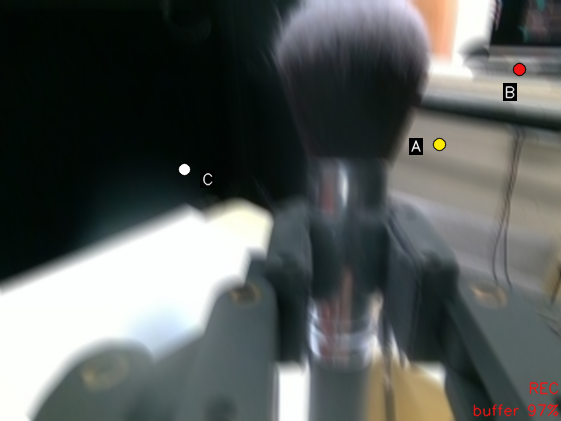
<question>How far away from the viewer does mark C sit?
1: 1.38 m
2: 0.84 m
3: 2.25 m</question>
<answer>1</answer>
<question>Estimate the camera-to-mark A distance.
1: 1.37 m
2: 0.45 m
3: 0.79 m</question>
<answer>1</answer>
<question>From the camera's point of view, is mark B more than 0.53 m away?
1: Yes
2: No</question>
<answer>1</answer>
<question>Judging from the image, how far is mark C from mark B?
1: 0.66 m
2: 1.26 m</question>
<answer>2</answer>
